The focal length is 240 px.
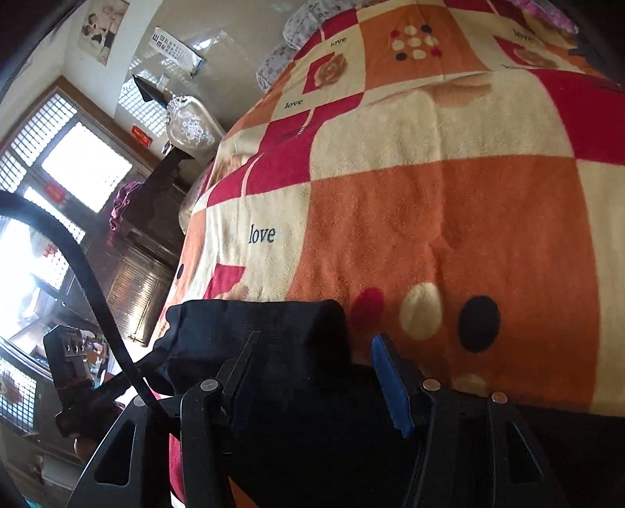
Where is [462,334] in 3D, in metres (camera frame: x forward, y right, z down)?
(0.117, 0.085, 0.033)

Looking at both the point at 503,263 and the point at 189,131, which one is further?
the point at 189,131

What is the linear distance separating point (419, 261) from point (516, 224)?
0.251 feet

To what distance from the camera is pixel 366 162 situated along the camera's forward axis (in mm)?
195

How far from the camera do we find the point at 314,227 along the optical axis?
0.23m

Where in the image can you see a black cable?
[90,281]

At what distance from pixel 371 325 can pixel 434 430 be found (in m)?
0.10

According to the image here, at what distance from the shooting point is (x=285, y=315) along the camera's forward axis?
0.591ft

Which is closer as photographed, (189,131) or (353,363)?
(353,363)

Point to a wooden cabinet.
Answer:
(148, 234)

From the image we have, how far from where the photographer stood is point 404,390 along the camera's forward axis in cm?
7.5

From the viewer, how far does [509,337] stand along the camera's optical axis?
9.8 centimetres

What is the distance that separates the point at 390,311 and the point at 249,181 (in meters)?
0.27

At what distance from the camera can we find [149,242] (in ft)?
6.27

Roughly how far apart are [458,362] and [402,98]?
0.23 m

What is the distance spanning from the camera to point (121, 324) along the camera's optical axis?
179.6 centimetres

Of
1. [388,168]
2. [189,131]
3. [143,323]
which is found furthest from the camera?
[143,323]

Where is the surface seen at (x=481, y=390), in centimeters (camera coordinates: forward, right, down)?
(9.5, 8.9, 6.0)

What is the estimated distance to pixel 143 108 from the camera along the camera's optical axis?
51.45 inches

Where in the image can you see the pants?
(254, 324)
